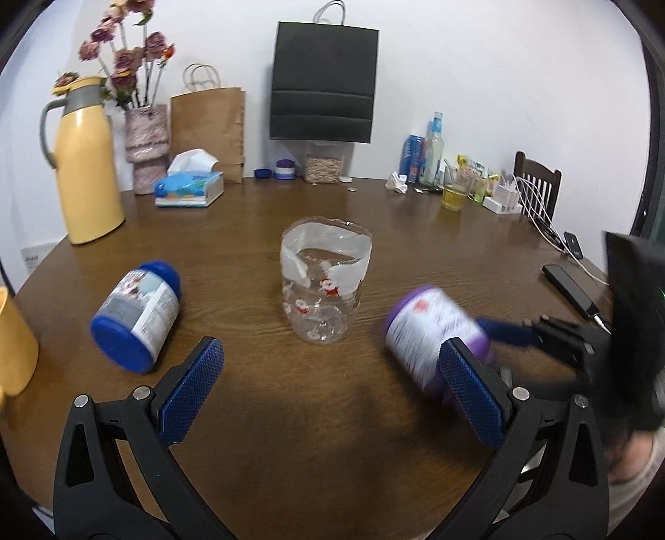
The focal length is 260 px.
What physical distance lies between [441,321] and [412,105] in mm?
772

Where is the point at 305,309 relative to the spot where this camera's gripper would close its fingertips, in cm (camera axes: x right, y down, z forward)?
(-1.9, -0.1, 6.1)

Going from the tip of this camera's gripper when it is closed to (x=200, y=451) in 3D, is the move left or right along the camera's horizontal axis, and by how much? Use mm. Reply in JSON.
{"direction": "left", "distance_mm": 86}

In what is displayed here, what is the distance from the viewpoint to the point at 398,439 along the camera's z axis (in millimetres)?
145

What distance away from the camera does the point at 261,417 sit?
0.152 meters

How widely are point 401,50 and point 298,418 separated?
2.957 ft

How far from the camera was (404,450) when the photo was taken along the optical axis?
0.448ft

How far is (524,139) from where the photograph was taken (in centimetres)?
81.6

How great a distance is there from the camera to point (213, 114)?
0.519 metres

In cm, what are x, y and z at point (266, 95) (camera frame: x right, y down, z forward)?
(-17.5, -46.2, 57.5)

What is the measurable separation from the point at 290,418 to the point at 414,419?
9.1cm

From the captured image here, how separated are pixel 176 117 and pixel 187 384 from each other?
2.302 ft

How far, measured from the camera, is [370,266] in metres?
0.333

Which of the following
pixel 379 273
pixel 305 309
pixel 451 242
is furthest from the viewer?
pixel 451 242

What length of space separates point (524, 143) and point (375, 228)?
103.5 centimetres

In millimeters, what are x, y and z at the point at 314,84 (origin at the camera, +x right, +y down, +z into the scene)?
(-37, -421, 491)

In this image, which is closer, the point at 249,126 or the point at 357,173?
the point at 249,126

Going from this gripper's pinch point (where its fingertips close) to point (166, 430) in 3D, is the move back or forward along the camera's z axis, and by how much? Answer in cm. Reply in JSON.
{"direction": "back", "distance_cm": 7.7}

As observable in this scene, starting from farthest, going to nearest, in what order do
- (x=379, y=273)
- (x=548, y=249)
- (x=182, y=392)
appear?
(x=548, y=249) → (x=379, y=273) → (x=182, y=392)

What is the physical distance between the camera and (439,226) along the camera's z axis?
0.493m

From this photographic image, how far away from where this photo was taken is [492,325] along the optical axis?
0.543ft

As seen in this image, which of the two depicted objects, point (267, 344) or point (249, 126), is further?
point (249, 126)

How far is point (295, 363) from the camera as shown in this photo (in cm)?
19.7

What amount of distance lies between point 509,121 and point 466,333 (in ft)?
3.641

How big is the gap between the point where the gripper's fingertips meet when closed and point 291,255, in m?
0.064

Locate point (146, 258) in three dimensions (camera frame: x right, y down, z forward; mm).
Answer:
(-261, -8, 295)

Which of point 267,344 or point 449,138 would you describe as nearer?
point 267,344
